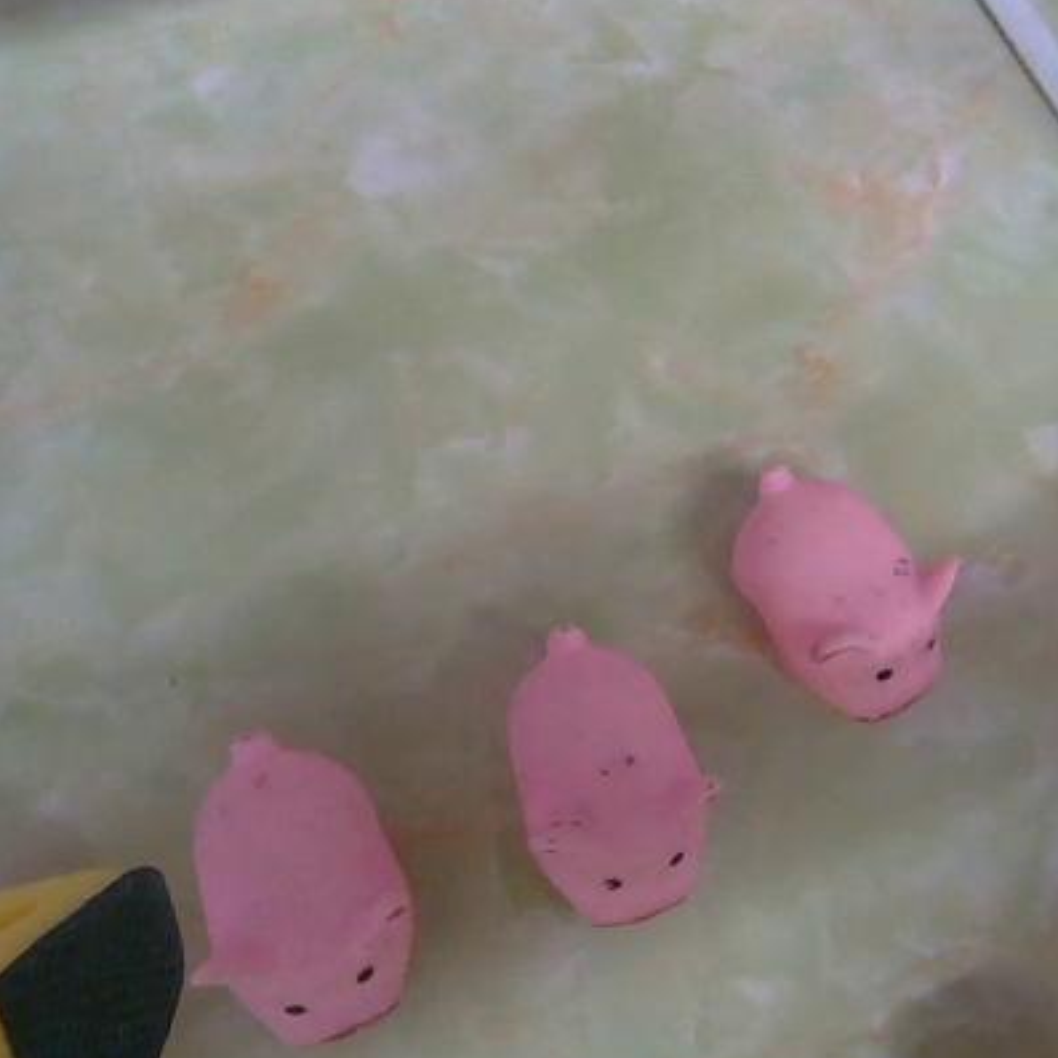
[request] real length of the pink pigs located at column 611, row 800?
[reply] around 46 millimetres
